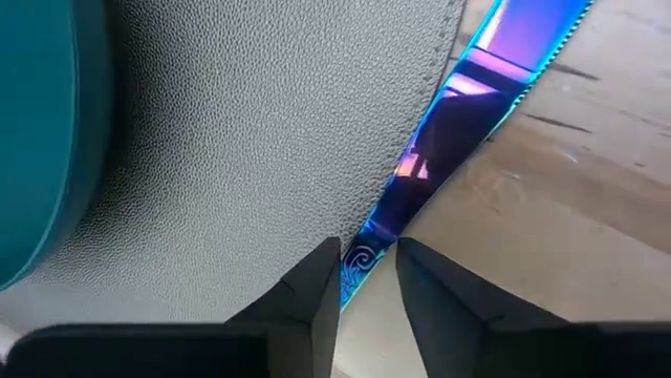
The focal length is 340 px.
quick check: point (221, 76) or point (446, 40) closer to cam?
Point (446, 40)
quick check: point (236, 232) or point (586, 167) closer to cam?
Point (586, 167)
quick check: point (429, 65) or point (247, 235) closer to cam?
Point (429, 65)
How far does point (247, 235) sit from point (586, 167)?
9.8 centimetres
